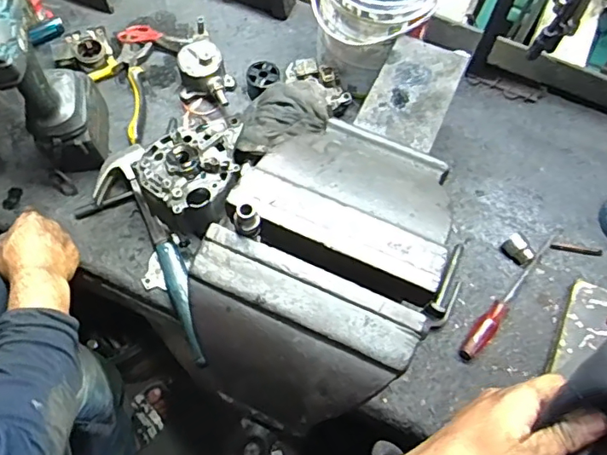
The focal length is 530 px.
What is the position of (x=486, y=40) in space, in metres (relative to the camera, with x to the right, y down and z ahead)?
(0.293, -0.299, 0.854)

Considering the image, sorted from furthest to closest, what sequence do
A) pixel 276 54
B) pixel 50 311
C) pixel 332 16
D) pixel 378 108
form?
pixel 276 54
pixel 332 16
pixel 378 108
pixel 50 311

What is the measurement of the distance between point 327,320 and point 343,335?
17 mm

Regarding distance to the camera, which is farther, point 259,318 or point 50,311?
point 50,311

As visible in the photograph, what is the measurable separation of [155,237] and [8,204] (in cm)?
24.1

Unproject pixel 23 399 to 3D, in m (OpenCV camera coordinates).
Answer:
(-0.247, 0.151, 0.470)

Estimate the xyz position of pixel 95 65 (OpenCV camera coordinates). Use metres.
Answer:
(-0.338, -0.264, 0.869)

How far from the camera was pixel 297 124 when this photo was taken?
0.803 meters

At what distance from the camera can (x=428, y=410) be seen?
66.3 cm

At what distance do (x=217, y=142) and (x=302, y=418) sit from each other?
0.399m

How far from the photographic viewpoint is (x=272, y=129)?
78.7cm

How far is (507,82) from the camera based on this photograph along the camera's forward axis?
0.885 meters

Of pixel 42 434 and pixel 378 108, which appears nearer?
pixel 42 434

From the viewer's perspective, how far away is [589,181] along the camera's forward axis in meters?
0.833

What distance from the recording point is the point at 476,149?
0.846m

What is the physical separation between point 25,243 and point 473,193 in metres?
0.613

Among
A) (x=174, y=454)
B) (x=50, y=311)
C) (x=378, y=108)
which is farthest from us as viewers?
(x=174, y=454)

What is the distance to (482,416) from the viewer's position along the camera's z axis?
14.47 inches

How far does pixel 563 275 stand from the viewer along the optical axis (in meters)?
0.749

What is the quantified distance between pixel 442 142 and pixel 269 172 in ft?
1.449

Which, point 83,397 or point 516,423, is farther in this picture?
point 83,397

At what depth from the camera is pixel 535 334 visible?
0.720 m

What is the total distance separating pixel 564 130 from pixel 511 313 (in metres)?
0.339
